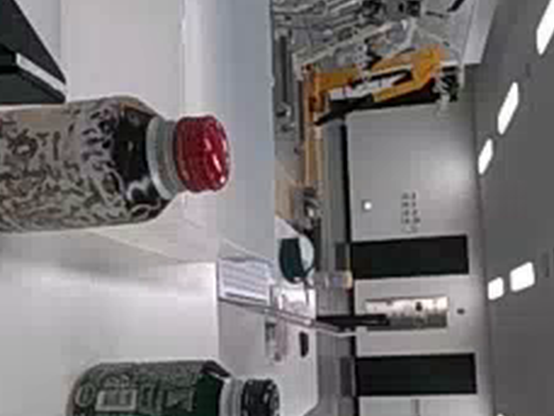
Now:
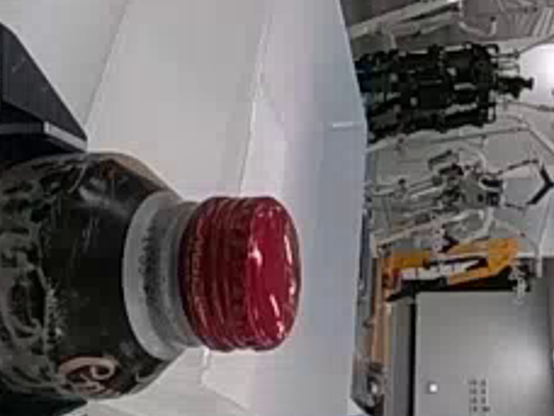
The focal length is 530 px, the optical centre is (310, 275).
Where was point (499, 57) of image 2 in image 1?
out of view
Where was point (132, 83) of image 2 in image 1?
[83, 9]
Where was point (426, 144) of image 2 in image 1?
out of view
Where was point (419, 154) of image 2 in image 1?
out of view
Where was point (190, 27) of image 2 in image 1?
out of view
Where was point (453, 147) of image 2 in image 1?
out of view
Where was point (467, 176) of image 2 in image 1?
out of view
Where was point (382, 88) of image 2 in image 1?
out of view
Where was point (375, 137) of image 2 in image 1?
out of view
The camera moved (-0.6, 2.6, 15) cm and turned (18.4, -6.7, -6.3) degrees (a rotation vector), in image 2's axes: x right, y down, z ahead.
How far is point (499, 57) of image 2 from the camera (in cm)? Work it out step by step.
In image 1: out of view, so can't triangulate
Depth ≈ 281.5 cm
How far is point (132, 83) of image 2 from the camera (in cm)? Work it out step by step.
In image 1: (83, 9)
Lens distortion: small
With the camera's turn undone = (83, 9) rotated by (-18.4, 6.7, 6.3) degrees = (189, 187)
Shift in y = 187 − 83 = 104 px
Pixels from centre = 187 − 275 = -88 px
Depth = (focal length × move down − pixels from centre × move ahead) ÷ shift = (530 × 2.6 − (-88) × 15) ÷ 104 = (1378 − (-1320)) ÷ 104 = 2698 ÷ 104 = 25.9 cm
